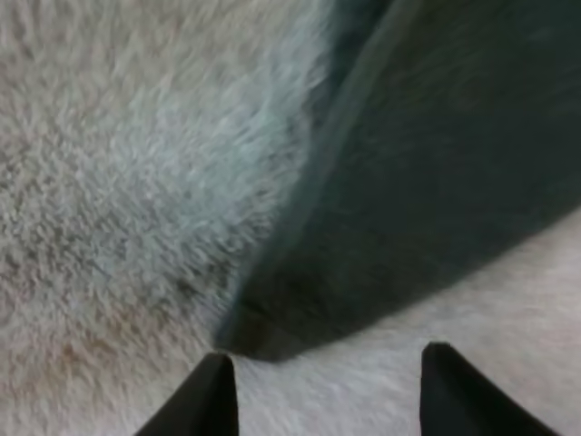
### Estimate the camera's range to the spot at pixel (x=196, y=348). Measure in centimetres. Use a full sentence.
From the lens, the spot at pixel (x=196, y=348) is about 16.1 centimetres away.

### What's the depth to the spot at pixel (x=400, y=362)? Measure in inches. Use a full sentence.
The camera sees the spot at pixel (x=400, y=362) at a depth of 7.0 inches.

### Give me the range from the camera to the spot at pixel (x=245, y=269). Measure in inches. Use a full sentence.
The spot at pixel (x=245, y=269) sits 6.4 inches from the camera.

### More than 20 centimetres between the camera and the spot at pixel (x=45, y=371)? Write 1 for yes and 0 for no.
0

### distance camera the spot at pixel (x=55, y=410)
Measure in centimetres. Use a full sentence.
The distance between the lens and the spot at pixel (x=55, y=410) is 14.9 centimetres.

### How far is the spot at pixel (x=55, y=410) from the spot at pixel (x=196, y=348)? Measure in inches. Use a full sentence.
The Euclidean distance from the spot at pixel (x=55, y=410) to the spot at pixel (x=196, y=348) measures 1.6 inches.

